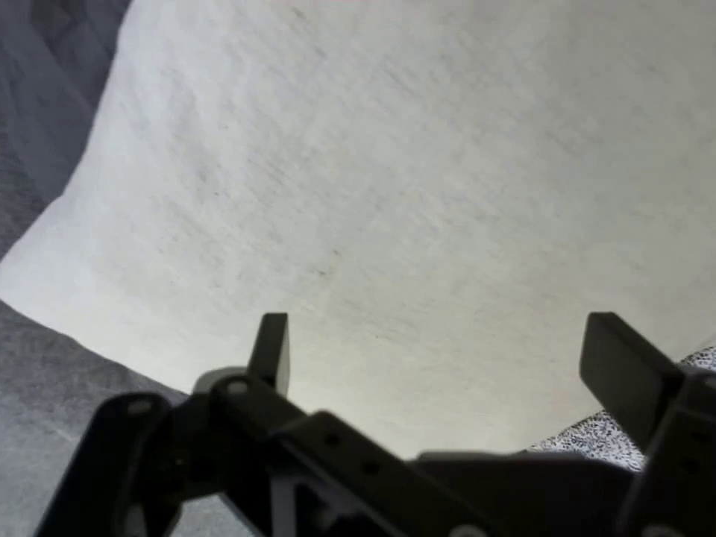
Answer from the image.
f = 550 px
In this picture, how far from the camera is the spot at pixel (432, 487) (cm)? The spot at pixel (432, 487) sits about 7.8 cm away.
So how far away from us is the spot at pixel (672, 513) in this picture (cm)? Depth: 7.4 cm.
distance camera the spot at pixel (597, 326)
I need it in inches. It's 6.1 in away.
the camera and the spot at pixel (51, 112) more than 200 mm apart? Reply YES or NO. YES
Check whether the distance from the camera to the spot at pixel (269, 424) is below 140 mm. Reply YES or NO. YES
